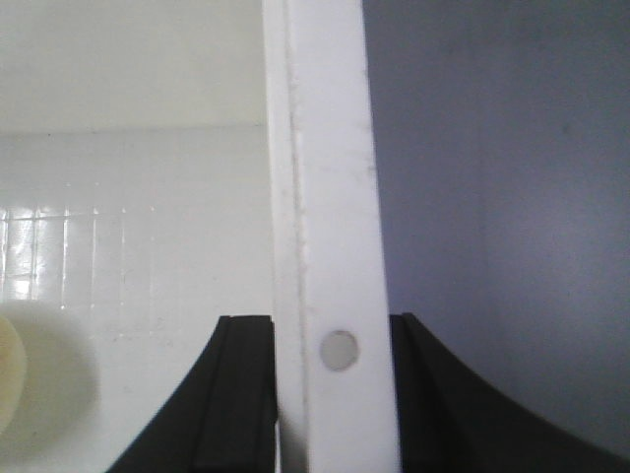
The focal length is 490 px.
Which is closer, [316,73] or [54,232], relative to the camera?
[316,73]

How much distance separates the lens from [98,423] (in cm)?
28.3

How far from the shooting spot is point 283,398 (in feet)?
0.30

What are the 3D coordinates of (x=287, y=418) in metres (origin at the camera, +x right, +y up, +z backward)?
(-0.005, -0.036, -0.090)

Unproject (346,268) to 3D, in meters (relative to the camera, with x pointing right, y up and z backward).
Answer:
(0.005, -0.008, -0.081)

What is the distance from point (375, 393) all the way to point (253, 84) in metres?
0.23

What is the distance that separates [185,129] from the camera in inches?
12.44

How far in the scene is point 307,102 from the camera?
0.295 feet

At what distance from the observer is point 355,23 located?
0.311 ft

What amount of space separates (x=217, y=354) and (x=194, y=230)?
22.0 cm

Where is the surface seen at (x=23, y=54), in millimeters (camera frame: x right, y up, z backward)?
(-144, 82, -242)

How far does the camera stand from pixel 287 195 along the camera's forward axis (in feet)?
0.29

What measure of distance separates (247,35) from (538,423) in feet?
0.68

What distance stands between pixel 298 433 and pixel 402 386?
2.0 centimetres

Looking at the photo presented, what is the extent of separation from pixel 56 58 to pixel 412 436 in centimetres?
25.1

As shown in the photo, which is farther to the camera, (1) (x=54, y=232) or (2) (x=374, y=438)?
(1) (x=54, y=232)

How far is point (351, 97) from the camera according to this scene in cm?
9.1

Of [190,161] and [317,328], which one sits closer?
[317,328]

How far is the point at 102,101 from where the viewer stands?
29.1 cm

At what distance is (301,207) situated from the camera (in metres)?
0.09

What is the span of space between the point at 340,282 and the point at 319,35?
1.85 inches
